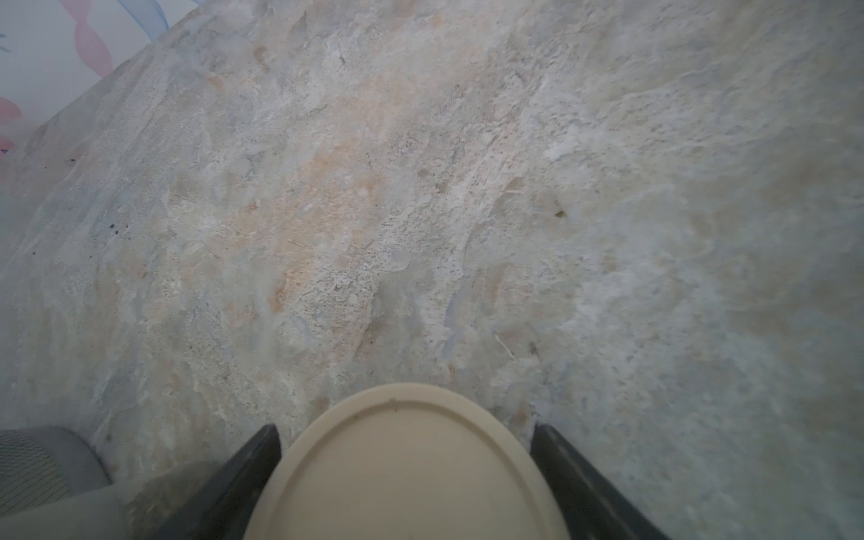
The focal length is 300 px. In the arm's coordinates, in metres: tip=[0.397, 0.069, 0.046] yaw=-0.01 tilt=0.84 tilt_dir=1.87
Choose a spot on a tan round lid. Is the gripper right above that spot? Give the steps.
Tan round lid: pixel (406, 464)
Going straight down, the gripper lands at: (415, 442)
Gap right in the image ≈ 0.004 m
Gap up in the image ≈ -0.001 m
Image right, in the arm's axes = (cos(yaw), sin(yaw)) = (cos(-0.01), sin(-0.01)) = (1.000, -0.010)
Image up, in the arm's axes = (-sin(yaw), cos(yaw)) = (0.010, 1.000)
Move = gap right × image right + gap up × image up = 0.004 × (1.000, -0.010) + (-0.001) × (0.010, 1.000) = (0.004, -0.001) m
Target = tip + move = (0.397, 0.069) + (0.004, -0.001) = (0.401, 0.068) m
Length of the move = √(0.004² + (-0.001)²) = 0.004 m
Lined up (within 0.02 m)? 0.004 < 0.02, so yes
